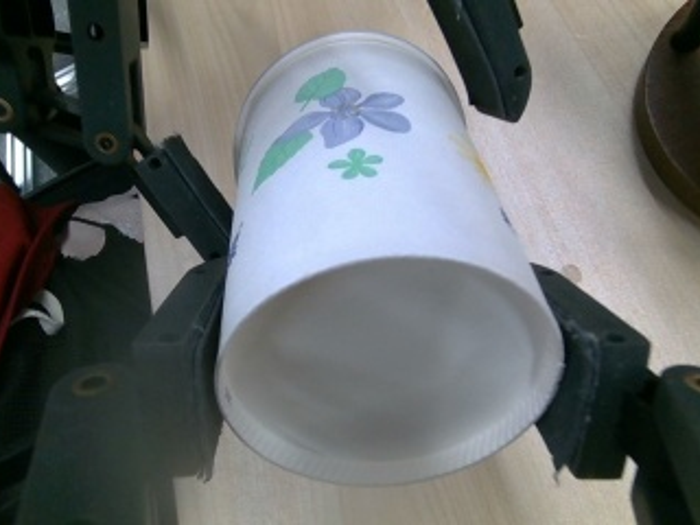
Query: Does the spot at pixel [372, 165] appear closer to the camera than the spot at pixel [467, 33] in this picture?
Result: yep
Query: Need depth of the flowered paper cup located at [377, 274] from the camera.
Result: The flowered paper cup located at [377, 274] sits about 5.5 cm away.
